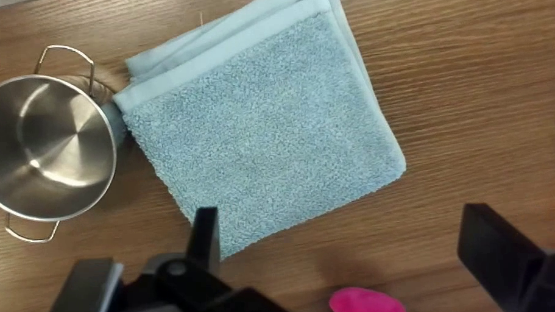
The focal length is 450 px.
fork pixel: not in the image
brown wood-grain bench pixel: [484, 41]
range the spot at pixel [404, 208] to the spot at pixel [2, 108]: 12.7 inches
the towel at [264, 133] camera depth: 13.8 inches
